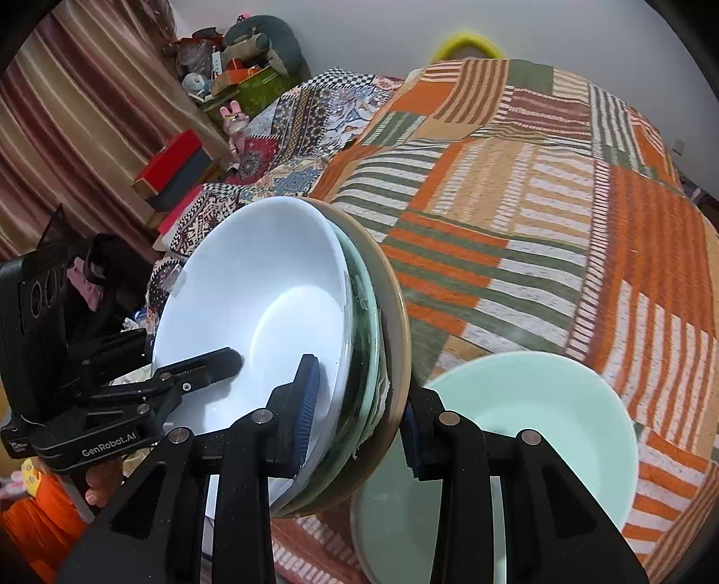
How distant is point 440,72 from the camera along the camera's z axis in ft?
1.644

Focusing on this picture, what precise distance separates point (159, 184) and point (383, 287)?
996 millimetres

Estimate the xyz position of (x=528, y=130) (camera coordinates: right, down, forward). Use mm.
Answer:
(290, -277, 325)

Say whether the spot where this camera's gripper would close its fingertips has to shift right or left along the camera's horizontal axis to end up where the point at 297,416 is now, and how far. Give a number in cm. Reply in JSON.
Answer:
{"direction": "left", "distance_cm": 1.8}

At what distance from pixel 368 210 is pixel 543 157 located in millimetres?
230

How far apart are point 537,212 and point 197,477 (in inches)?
12.26

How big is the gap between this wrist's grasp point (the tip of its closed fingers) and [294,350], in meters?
0.035

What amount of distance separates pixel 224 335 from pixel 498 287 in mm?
203

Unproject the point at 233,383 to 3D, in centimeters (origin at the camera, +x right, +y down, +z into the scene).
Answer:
(-7.3, 5.2, 15.4)

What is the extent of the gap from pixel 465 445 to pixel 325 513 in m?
0.158

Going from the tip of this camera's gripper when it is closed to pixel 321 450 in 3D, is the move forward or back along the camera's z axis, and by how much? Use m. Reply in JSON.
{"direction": "back", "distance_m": 0.051}

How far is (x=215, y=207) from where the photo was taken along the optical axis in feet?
2.164

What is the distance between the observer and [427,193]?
0.289 m

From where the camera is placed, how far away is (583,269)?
168 mm

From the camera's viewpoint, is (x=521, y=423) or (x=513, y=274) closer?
(x=521, y=423)

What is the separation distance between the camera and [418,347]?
209mm

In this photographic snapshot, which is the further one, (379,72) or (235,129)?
(379,72)

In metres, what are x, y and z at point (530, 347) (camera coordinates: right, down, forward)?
(0.125, 0.034, 0.164)

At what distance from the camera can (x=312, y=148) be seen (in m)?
0.725

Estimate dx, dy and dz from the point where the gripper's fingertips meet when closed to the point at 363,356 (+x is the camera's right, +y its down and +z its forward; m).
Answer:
(0.003, -0.018, -0.042)

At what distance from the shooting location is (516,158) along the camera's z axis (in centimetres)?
25.6

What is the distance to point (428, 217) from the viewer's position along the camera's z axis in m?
0.274

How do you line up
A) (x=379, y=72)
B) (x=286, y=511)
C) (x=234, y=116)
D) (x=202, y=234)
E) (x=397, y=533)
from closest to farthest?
(x=286, y=511) → (x=397, y=533) → (x=202, y=234) → (x=234, y=116) → (x=379, y=72)

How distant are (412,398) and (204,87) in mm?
1837

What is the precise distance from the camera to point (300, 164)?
683mm

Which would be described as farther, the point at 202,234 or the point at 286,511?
the point at 202,234

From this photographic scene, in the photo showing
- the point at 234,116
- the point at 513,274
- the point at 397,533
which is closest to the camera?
the point at 397,533
